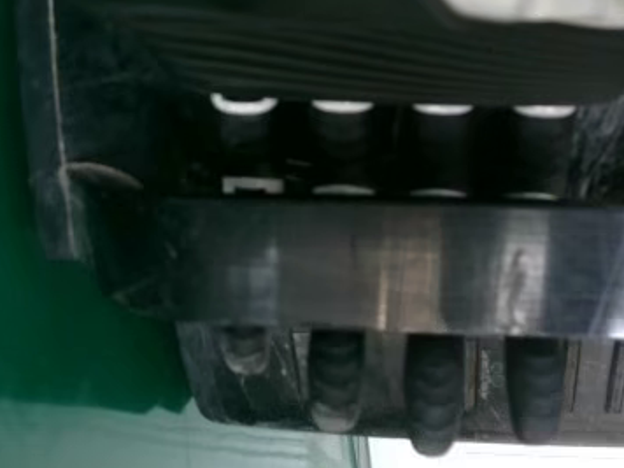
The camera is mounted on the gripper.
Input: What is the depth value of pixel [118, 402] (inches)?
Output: ~9.3 in
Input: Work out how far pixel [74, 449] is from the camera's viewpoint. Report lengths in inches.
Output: ~8.2 in
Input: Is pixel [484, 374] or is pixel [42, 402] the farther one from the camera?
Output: Pixel [484, 374]
